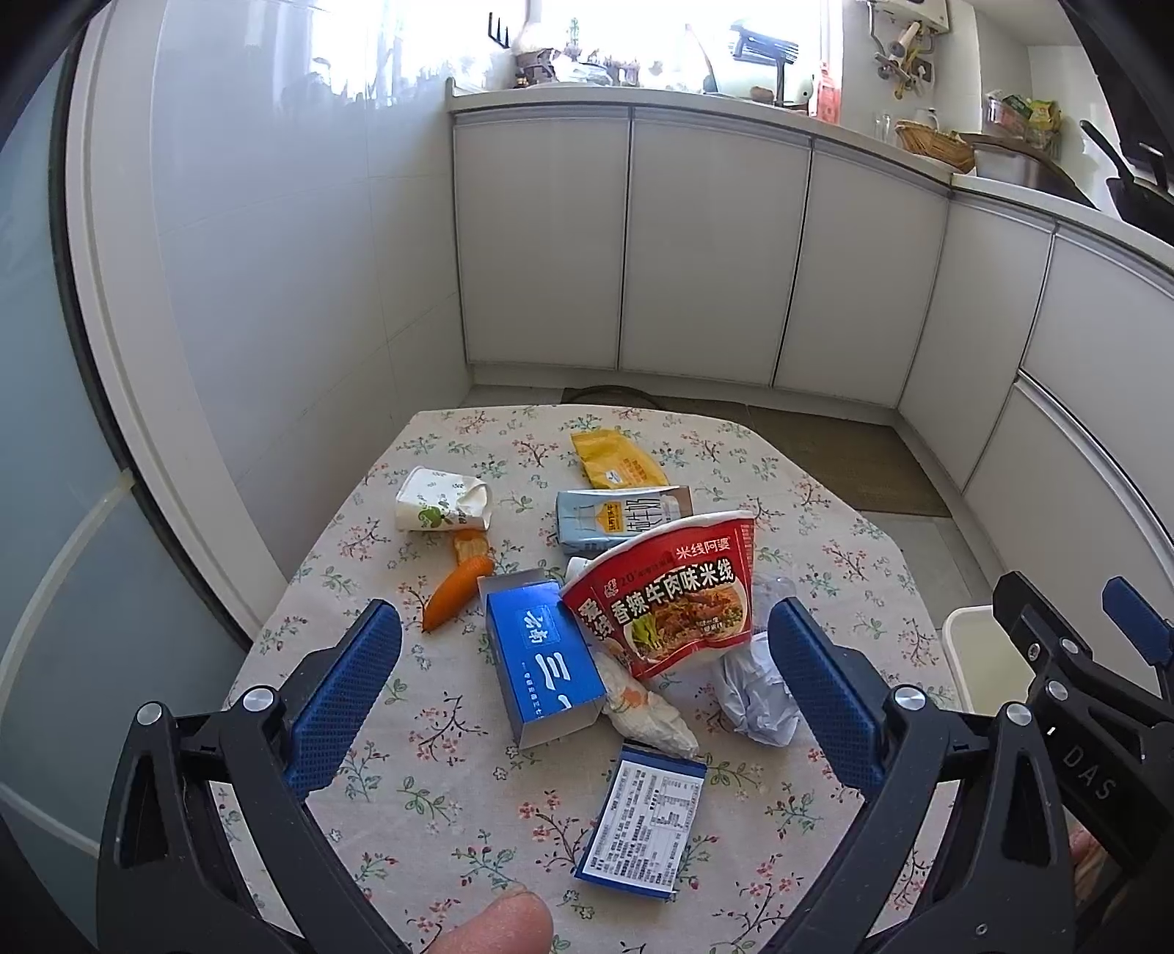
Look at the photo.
1. For moving the blue box at 552,687 to the crushed white paper cup at 434,498, state the direction in the image: up or down.
A) up B) down
A)
2. Determine if the crushed white paper cup at 434,498 sits right or left of the red noodle cup at 662,597 in the picture.
A) left B) right
A)
3. Looking at the frame, which way is the blue box at 552,687 from the yellow wrapper at 613,461, up or down?
A) down B) up
A)
4. For the yellow wrapper at 613,461, the stationary target, which direction must the crushed white paper cup at 434,498 be moved horizontally in the image?
A) right B) left
A)
5. Does sliding the yellow wrapper at 613,461 across to the red noodle cup at 662,597 bring it closer to the camera or take it farther from the camera?
A) closer B) farther
A)
6. Is the red noodle cup at 662,597 too wide to fit between gripper fingers that open to 0.1 meters?
A) Yes B) No
B)
